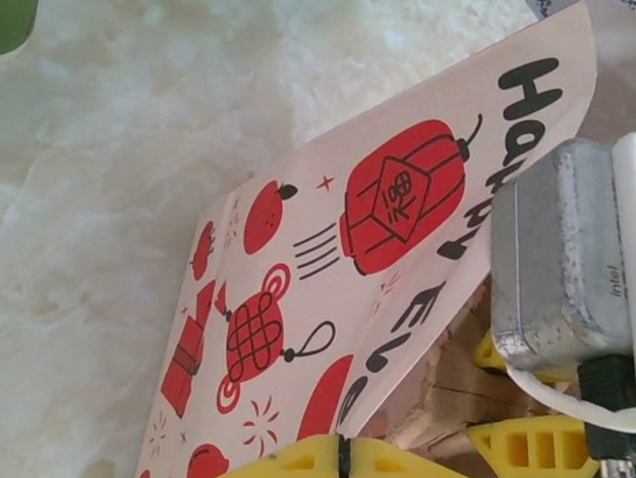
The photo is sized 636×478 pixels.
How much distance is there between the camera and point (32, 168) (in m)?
0.328

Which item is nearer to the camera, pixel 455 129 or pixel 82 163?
pixel 455 129

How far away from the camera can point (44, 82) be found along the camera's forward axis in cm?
34.3

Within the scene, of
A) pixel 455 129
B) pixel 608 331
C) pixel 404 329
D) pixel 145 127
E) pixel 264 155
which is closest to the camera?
pixel 608 331

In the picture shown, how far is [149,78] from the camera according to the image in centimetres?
37.2

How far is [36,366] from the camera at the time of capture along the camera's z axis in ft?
0.999

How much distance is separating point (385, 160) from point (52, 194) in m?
0.238

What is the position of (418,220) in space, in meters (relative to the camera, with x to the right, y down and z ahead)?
(0.028, -0.005, 0.150)

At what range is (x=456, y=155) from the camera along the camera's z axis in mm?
147

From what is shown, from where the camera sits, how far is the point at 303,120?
1.367 ft

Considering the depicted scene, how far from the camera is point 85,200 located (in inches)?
13.26

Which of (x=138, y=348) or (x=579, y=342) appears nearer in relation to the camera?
(x=579, y=342)

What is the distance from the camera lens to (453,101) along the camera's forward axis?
0.158 meters

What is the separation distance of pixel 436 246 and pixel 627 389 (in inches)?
2.57

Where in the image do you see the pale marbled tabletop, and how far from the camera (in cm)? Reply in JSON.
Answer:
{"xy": [89, 197], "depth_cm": 33.8}

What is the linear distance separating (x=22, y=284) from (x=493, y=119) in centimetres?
28.0

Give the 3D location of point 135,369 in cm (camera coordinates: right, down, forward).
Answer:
(-11.0, 7.9, 32.6)

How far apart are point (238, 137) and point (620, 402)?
1.125 ft
